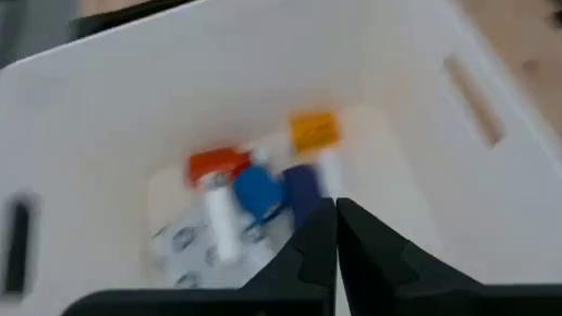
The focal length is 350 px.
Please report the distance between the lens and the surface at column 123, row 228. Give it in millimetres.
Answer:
Roughly 393 mm from the viewpoint.
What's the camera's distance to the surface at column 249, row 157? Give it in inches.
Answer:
Somewhere near 17.8 in.
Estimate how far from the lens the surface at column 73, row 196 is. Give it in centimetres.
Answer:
The camera is 34.0 cm from the surface at column 73, row 196.
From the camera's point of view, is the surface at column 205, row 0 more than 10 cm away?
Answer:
yes
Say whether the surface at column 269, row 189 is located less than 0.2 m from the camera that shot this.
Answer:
no
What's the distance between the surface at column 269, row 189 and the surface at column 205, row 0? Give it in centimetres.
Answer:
Around 20.5 cm.
